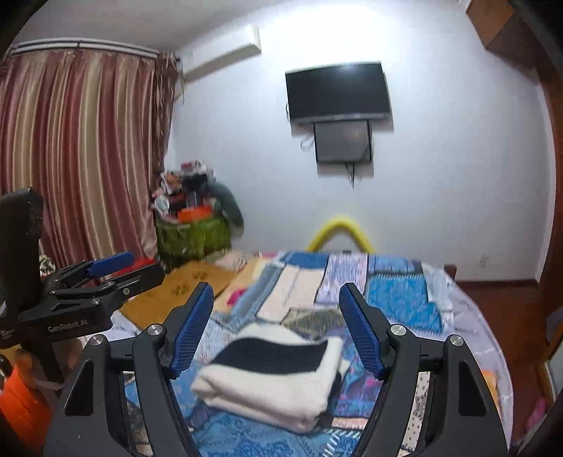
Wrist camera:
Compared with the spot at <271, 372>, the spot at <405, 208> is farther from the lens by 109 cm.
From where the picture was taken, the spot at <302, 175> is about 163 cm away.
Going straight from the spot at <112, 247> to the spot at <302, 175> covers 163 cm.
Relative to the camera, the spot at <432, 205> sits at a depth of 127 cm.
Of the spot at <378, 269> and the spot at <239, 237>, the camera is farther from the spot at <239, 237>.
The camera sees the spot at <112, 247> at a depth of 139 cm.
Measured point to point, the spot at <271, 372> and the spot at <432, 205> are 157 cm apart.
